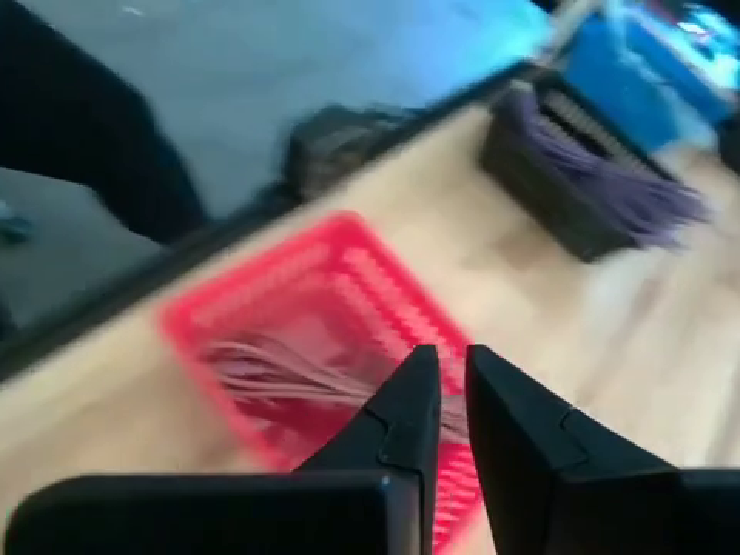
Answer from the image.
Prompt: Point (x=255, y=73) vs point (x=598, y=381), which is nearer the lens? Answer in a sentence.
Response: Point (x=598, y=381) is closer to the camera.

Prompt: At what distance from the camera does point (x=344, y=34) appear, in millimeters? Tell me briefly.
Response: Roughly 1848 millimeters.

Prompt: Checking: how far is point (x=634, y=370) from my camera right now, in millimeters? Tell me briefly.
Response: About 347 millimeters from the camera.

